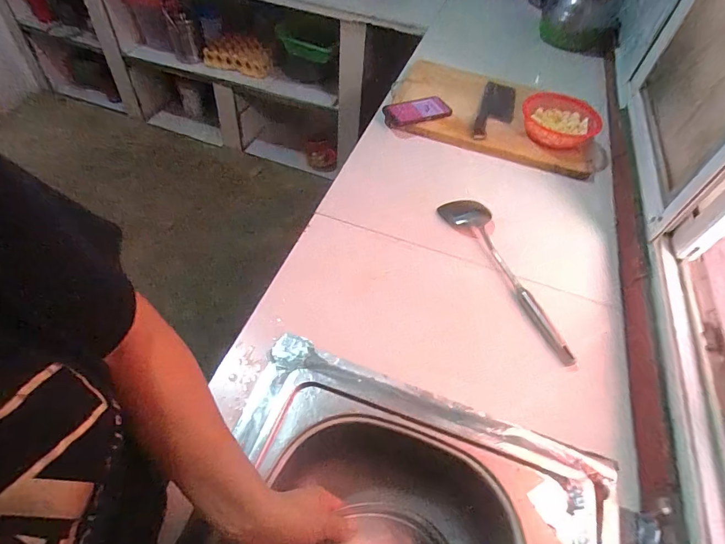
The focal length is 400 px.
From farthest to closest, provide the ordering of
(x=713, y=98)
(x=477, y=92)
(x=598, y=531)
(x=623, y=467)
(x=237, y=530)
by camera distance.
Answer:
(x=477, y=92) → (x=713, y=98) → (x=623, y=467) → (x=598, y=531) → (x=237, y=530)

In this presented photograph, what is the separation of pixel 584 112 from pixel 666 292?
20.30 inches

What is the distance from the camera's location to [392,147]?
94.5 centimetres

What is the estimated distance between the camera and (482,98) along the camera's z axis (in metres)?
1.08

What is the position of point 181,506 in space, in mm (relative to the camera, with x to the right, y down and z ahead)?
(-202, 261, 449)

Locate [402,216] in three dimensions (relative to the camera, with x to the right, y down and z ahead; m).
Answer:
(0.080, -0.113, 0.811)

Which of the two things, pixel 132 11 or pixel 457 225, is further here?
pixel 132 11

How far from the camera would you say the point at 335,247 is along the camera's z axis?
2.392ft

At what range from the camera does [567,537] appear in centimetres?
48.8

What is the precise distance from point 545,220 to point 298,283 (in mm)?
521

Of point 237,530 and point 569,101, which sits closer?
point 237,530

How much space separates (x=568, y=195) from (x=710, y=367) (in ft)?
1.40

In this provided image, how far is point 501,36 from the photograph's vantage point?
4.627ft

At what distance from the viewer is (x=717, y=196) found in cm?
66.2

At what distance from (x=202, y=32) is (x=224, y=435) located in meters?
1.95

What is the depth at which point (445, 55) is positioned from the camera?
1.45 m

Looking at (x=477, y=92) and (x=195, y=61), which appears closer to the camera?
(x=477, y=92)

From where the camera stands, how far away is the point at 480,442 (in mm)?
542

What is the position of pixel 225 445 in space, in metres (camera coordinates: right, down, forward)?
(-0.125, 0.159, 0.369)

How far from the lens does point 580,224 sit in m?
0.83

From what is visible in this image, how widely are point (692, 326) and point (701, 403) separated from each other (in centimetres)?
12.9

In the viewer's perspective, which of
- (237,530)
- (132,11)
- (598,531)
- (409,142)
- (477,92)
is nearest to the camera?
(237,530)

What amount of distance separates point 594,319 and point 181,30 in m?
1.99
